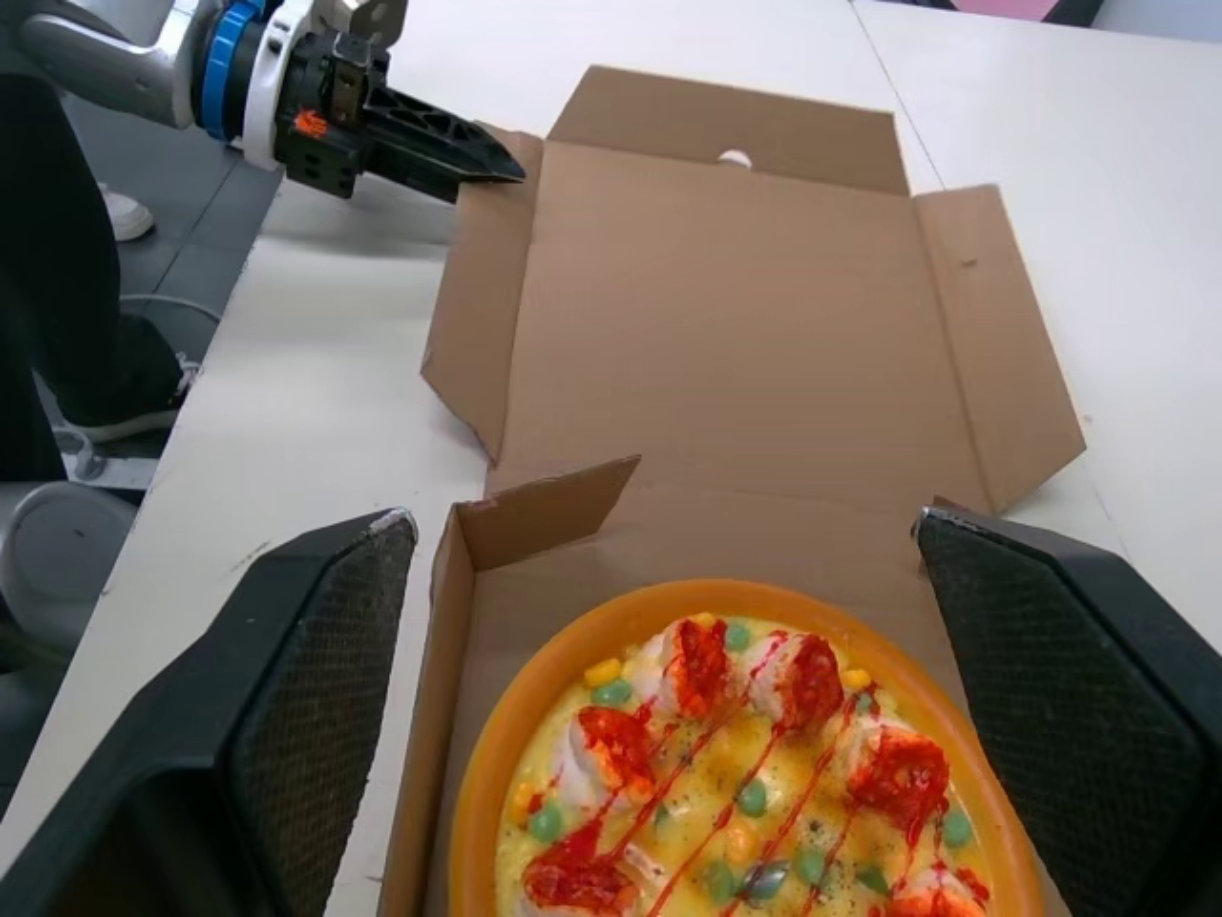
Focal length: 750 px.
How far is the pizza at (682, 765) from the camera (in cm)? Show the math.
True size ≈ 12.7 cm
Edge pixels: (518, 765), (948, 765)
Size in the image = 948 − 518 = 430 px
Distance = focal length × true size ÷ size in the image = 750 × 12.7 ÷ 430 = 22.2 cm
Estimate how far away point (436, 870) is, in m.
0.20
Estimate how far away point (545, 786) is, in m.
0.21
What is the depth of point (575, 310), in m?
0.34
